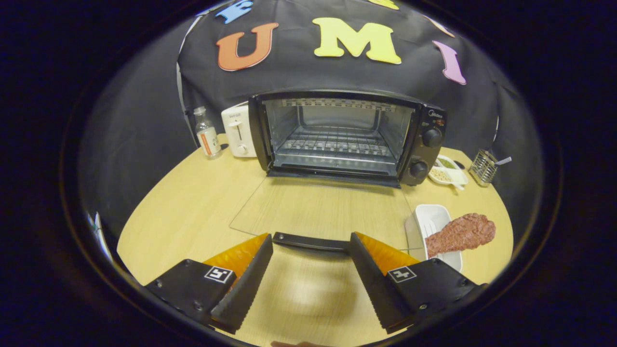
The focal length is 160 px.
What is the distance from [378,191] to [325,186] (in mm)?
109

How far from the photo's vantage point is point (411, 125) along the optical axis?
204mm

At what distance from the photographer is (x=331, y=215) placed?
0.251m

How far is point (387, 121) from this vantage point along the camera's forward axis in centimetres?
32.4

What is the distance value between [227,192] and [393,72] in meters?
0.722

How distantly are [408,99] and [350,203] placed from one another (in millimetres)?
231

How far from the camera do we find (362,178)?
11.30 inches

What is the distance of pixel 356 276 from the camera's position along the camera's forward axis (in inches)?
6.24

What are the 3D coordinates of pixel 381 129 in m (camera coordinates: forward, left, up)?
(0.378, -0.188, 0.147)

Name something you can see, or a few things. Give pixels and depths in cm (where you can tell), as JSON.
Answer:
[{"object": "clear bottle", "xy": [207, 132]}, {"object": "white tray", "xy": [436, 214], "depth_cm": 19.1}, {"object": "white toaster", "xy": [237, 130], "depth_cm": 34.7}, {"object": "black toaster oven", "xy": [424, 144], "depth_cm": 20.8}, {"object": "wire holder", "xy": [483, 167]}]

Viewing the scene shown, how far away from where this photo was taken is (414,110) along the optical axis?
18.7cm

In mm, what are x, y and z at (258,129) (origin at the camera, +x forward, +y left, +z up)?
(256, 98, 97)

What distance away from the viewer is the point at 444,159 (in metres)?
0.350

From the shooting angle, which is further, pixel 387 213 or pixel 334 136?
pixel 334 136

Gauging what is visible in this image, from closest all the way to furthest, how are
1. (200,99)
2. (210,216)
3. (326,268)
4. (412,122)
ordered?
(326,268) < (412,122) < (210,216) < (200,99)

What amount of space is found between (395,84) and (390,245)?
0.620m

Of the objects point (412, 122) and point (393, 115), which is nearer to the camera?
point (412, 122)

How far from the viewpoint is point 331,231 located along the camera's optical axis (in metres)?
0.225
